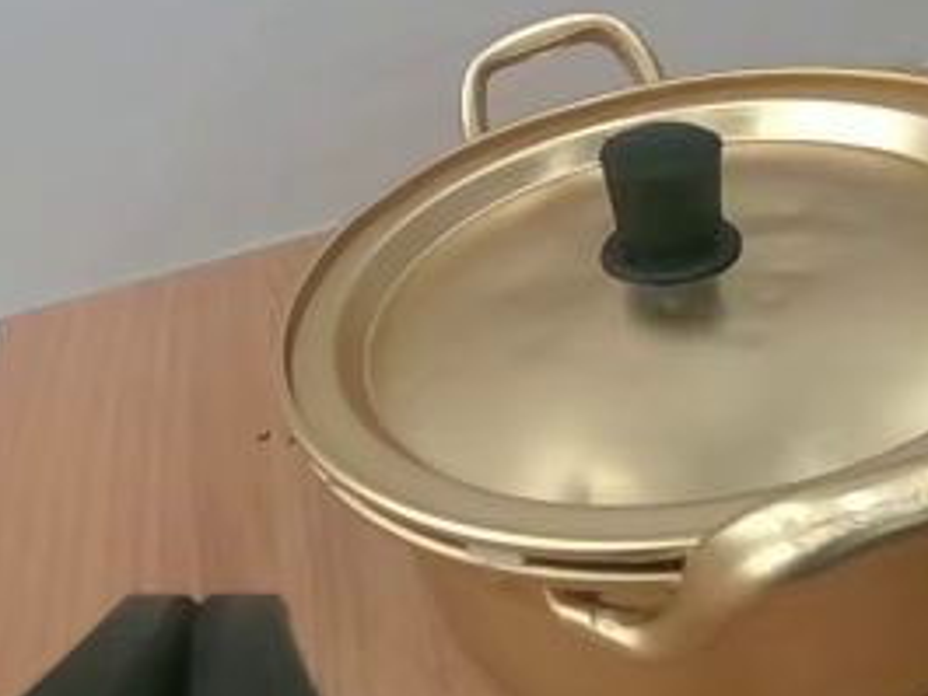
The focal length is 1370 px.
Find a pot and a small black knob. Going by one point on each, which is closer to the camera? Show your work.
Pot: at (758, 599), depth ≈ 19.1 cm
Small black knob: at (667, 204), depth ≈ 25.9 cm
Comparison: 19.1 < 25.9
Answer: pot
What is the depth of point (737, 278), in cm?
26.1
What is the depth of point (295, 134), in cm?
47.4
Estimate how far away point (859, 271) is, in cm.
25.6
